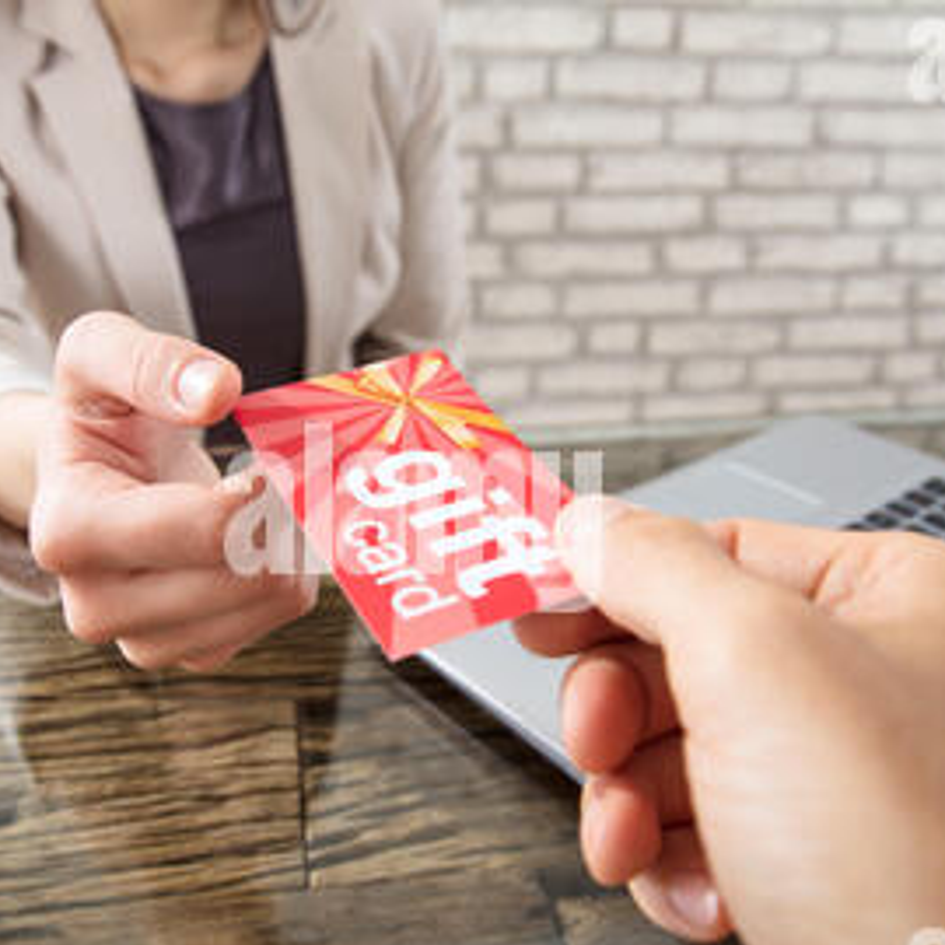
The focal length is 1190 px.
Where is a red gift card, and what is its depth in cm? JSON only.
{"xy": [414, 498], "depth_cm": 26.3}
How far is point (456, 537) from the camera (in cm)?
25.4
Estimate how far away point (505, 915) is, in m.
0.259
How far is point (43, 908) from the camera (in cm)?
25.9
